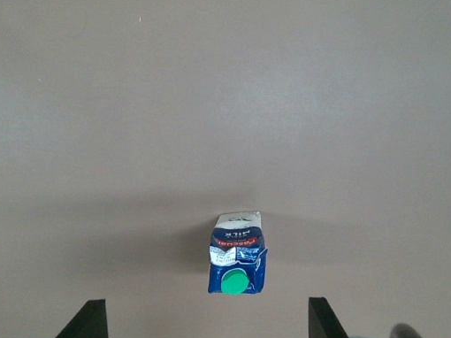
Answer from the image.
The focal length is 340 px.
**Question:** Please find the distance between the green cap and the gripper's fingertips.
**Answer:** around 0.263 m

